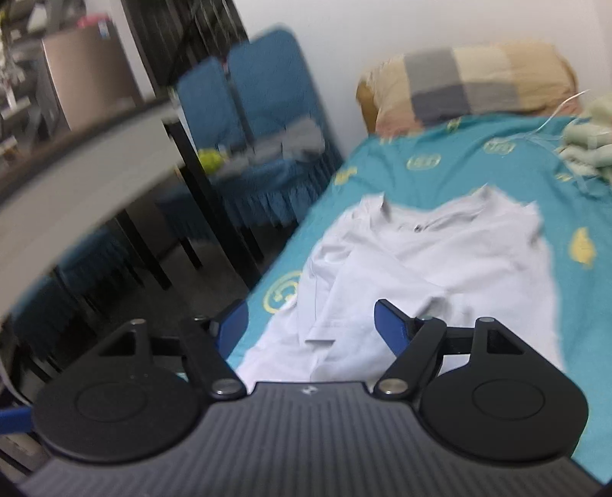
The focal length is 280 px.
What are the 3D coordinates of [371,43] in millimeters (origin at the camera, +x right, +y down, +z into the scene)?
(233, -757, 898)

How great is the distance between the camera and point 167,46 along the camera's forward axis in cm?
135.3

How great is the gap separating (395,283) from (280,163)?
74.3cm

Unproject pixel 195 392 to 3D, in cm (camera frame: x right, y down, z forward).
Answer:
(-2.5, 3.4, 5.2)

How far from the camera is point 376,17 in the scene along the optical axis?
0.823 m

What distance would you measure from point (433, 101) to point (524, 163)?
37.8 cm

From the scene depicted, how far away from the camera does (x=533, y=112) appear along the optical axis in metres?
0.555

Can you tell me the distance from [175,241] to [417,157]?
1705mm

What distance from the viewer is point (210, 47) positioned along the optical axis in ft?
4.138

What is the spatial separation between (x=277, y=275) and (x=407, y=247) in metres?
0.202

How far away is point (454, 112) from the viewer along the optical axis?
25.89 inches

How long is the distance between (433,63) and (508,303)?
0.819 m

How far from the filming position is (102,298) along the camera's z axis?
1.421 metres

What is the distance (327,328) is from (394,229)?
0.634 feet

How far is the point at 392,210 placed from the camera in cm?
41.5

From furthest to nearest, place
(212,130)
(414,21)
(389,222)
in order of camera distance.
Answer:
(212,130), (414,21), (389,222)

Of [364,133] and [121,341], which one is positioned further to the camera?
[364,133]

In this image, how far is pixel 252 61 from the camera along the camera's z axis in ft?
3.588

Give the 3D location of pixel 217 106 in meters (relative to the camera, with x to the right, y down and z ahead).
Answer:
(-0.448, -0.630, 1.201)

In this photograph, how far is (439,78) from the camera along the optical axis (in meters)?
0.693

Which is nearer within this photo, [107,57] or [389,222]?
[389,222]

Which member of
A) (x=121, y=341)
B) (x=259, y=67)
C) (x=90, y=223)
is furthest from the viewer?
(x=259, y=67)

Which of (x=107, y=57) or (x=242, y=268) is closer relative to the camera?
(x=242, y=268)
